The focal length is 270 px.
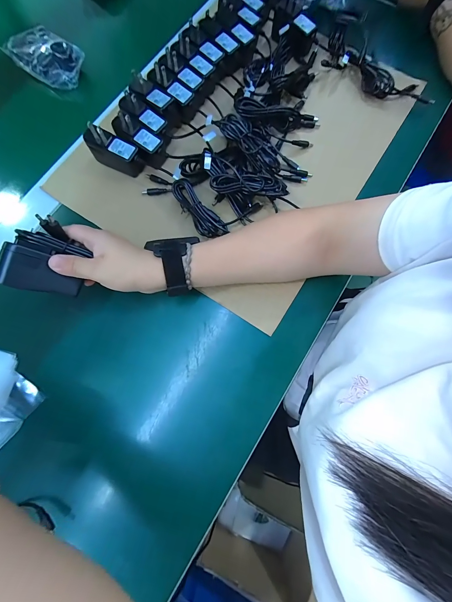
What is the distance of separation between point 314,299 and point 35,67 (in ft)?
1.88

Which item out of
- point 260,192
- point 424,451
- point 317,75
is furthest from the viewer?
point 317,75

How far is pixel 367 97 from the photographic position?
404mm

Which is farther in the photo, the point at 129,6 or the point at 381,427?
the point at 129,6

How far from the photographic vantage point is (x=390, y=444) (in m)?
0.17

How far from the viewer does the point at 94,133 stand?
13.92 inches

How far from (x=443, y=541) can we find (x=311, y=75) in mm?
561

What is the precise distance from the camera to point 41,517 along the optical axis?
300mm

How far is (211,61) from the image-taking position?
39.1cm

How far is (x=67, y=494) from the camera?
1.096 feet

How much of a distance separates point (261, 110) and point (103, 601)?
1.764 feet

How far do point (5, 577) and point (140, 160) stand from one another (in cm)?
41.9

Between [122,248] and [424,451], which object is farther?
[122,248]

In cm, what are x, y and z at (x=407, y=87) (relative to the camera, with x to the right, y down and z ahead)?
(28.9, -34.0, 40.4)

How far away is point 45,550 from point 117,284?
220 mm

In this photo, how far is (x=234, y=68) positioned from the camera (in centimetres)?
41.6

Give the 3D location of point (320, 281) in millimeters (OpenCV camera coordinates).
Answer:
(122, -25, 335)

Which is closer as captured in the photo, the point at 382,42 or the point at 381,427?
the point at 381,427

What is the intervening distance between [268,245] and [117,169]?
10.17 inches

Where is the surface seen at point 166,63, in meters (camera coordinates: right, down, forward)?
(-0.085, -0.345, 0.385)

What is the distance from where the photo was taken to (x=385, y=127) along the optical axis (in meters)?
0.42

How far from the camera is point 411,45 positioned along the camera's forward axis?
41.1cm

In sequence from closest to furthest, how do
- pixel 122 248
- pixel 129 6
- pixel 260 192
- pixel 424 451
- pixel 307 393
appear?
pixel 424 451 → pixel 122 248 → pixel 260 192 → pixel 307 393 → pixel 129 6
